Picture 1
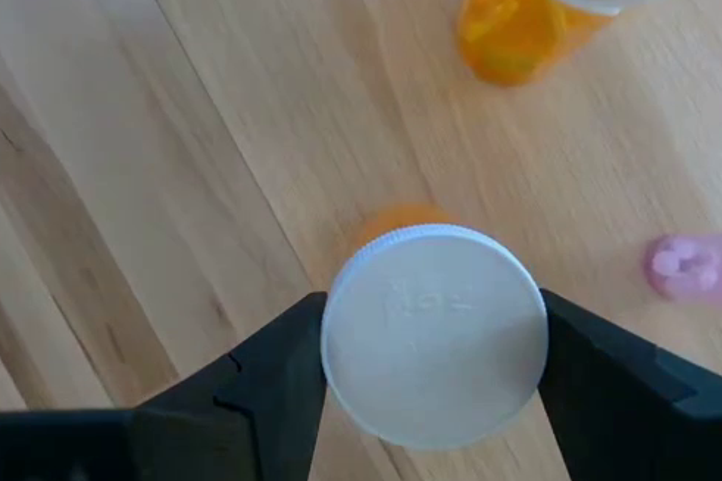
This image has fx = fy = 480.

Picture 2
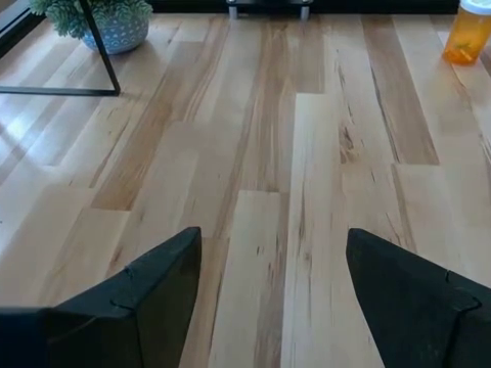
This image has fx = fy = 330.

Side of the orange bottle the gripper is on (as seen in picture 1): left
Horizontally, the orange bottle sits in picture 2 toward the right.
